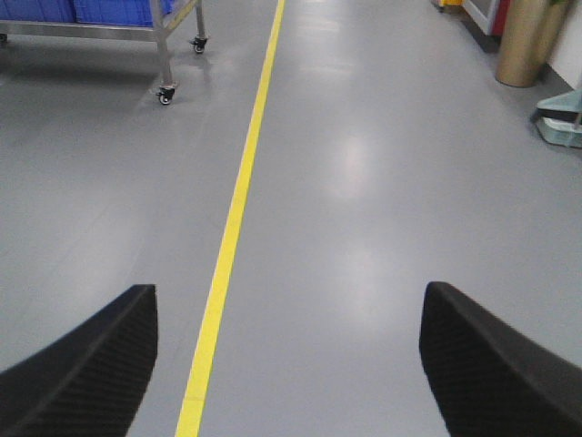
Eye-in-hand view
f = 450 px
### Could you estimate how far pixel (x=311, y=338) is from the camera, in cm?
Approximately 129.3 cm.

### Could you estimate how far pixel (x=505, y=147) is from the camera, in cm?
Approximately 213.1 cm.

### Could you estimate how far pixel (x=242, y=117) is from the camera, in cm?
Approximately 229.0 cm.

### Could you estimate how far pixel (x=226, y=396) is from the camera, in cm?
Approximately 115.5 cm.

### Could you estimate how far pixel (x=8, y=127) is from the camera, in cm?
Approximately 216.3 cm.

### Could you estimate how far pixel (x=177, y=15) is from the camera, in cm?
Approximately 236.0 cm.

